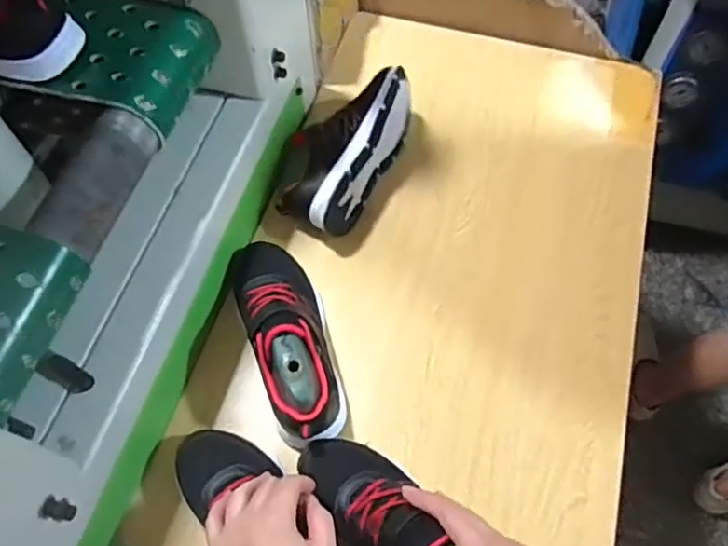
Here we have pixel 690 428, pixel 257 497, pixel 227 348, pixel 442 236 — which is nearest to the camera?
pixel 257 497

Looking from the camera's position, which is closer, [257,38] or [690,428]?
[257,38]

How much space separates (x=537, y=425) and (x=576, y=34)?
56.3 cm

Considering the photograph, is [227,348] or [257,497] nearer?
[257,497]

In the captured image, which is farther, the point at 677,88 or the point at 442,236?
the point at 677,88

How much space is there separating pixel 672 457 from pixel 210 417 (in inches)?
43.35

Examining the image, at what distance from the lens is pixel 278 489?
50.7 centimetres

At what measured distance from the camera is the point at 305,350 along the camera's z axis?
1.987ft

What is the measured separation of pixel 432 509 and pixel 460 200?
0.412m

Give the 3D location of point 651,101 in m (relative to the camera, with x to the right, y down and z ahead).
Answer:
(0.413, -0.247, 0.867)

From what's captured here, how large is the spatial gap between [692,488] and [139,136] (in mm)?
1348

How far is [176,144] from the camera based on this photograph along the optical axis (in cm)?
68.7

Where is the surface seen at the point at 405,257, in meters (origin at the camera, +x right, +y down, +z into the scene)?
(0.051, -0.019, 0.752)

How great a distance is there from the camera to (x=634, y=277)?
722mm

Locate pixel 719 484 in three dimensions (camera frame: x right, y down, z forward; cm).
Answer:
(75.0, 44.8, 127.3)

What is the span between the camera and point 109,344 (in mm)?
576

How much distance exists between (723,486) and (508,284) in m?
0.897

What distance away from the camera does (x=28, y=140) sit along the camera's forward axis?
643 mm

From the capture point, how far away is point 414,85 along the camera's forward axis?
0.874 meters

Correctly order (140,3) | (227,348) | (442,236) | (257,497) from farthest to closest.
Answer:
(442,236), (227,348), (140,3), (257,497)

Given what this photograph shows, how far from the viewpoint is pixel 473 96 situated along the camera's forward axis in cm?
86.7

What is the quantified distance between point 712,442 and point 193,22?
4.536 ft

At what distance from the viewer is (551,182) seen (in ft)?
2.606
